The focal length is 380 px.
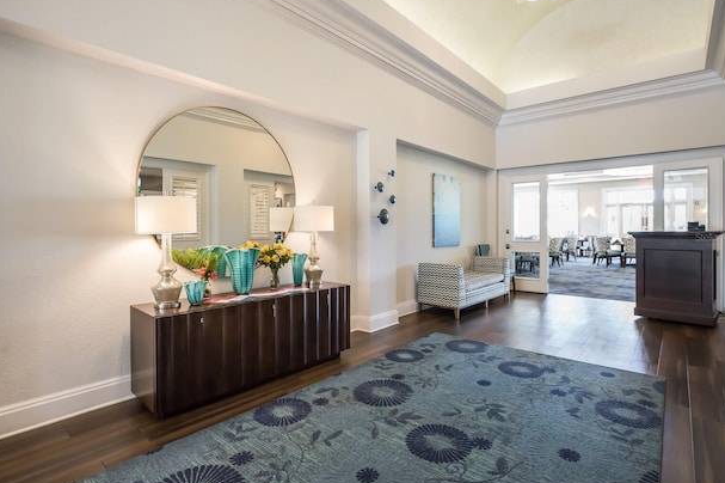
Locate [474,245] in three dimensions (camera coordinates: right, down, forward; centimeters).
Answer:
(223, 8, 757)

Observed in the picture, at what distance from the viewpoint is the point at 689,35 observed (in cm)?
581

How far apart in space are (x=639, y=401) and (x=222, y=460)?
284cm

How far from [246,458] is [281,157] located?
8.71ft

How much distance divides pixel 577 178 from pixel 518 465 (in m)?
15.9

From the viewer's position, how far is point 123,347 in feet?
9.14

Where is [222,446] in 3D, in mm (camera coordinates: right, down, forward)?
(-809, 1184, 2200)

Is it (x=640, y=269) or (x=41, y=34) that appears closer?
(x=41, y=34)

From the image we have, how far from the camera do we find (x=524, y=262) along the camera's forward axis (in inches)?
301

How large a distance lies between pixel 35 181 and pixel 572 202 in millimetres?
18254

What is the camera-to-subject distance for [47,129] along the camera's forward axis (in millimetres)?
2413

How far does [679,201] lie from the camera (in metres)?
6.09

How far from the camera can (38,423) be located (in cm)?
241

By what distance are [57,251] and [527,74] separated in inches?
302

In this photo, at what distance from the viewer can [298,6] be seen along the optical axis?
350 centimetres

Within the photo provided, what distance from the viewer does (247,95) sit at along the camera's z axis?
3.29 metres

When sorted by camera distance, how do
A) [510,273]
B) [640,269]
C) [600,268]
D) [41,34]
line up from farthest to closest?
[600,268], [510,273], [640,269], [41,34]

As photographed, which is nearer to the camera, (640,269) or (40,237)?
(40,237)

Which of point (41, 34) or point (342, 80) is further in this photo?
point (342, 80)

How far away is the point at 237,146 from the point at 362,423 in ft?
8.31

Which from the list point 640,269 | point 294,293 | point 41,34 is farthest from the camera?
point 640,269

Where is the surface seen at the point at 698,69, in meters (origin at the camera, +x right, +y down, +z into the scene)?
(4.84, -2.48, 5.50)

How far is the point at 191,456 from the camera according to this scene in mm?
2101
